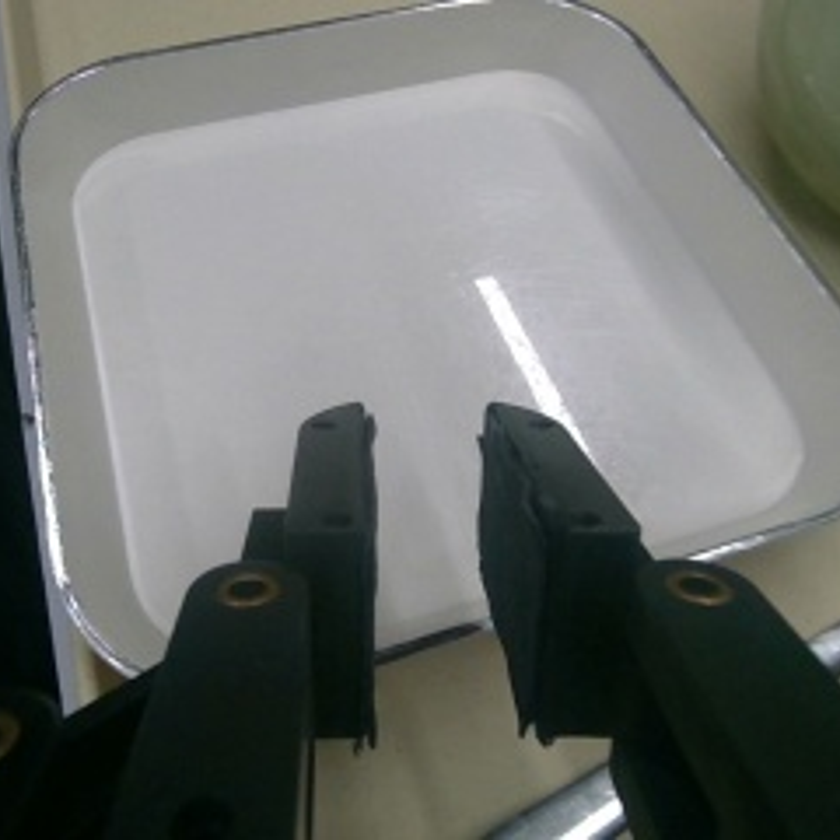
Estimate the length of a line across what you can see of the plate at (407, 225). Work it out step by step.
Real size ~ 15.9 cm
Edges: (37, 391), (802, 256)
Size in the image = sqrt((802 - 37)**2 + (391 - 256)**2) = 777 px
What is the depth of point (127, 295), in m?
0.171
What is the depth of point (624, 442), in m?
0.154
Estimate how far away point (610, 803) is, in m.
0.123
